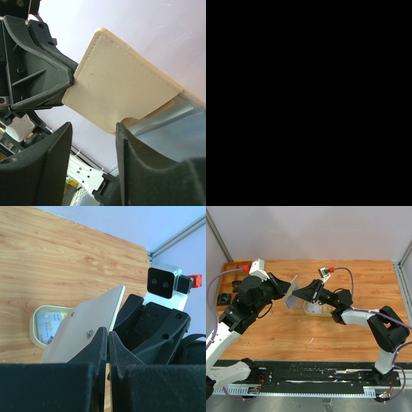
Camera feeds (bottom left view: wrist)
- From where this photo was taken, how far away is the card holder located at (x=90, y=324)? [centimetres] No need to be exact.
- about 18 cm
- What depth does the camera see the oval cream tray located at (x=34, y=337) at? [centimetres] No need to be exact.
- about 43 cm
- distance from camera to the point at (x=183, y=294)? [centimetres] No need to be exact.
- about 25 cm
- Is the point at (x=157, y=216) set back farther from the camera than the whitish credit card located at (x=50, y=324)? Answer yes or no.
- yes
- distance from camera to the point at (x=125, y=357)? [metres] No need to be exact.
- about 0.09 m
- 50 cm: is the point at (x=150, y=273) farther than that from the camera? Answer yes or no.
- no
